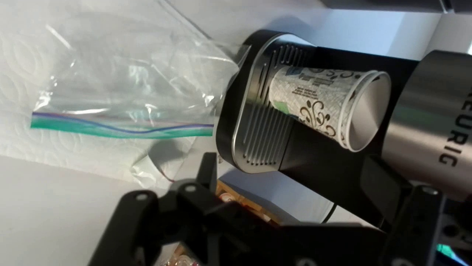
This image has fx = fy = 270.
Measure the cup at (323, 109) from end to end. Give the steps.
True size ≈ 13.1 cm
Edges: (273, 107), (385, 112)
Size in the image = √((385 - 273)² + (112 - 107)²) = 112 px
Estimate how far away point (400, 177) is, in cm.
12.8
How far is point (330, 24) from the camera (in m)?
0.471
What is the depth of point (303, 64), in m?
0.388
